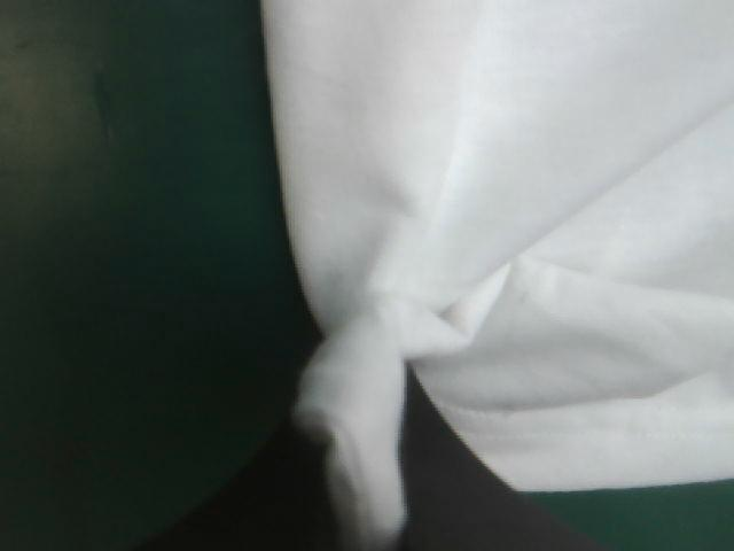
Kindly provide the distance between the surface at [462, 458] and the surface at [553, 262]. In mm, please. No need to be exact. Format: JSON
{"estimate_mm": 58}
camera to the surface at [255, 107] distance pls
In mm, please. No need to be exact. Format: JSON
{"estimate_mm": 95}
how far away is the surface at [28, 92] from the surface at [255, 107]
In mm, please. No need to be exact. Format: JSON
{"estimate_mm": 36}
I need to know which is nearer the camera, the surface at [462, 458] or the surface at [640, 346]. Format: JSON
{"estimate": "surface at [462, 458]"}
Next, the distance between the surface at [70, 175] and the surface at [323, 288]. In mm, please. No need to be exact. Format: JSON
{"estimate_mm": 49}
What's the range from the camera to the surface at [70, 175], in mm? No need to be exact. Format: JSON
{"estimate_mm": 98}
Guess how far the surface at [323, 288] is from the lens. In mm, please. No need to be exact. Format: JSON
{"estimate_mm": 110}
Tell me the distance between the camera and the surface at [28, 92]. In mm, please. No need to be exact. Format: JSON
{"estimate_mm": 92}
